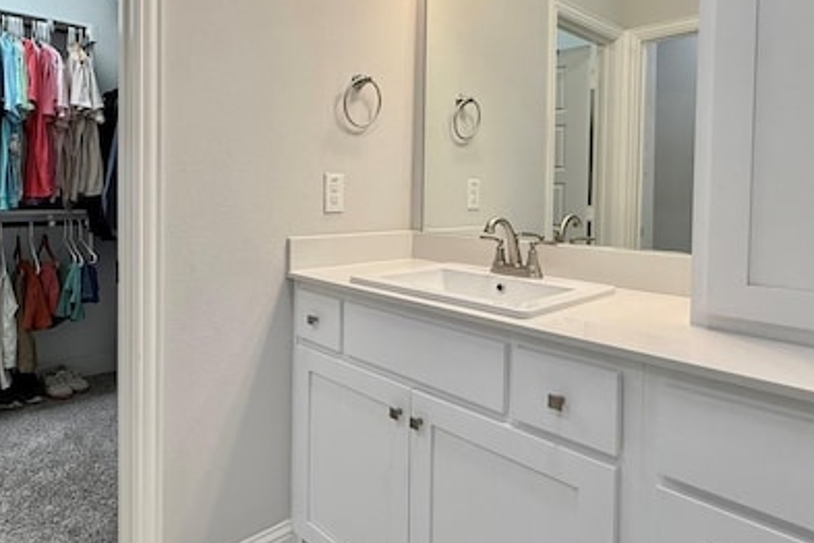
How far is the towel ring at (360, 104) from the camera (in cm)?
183.2
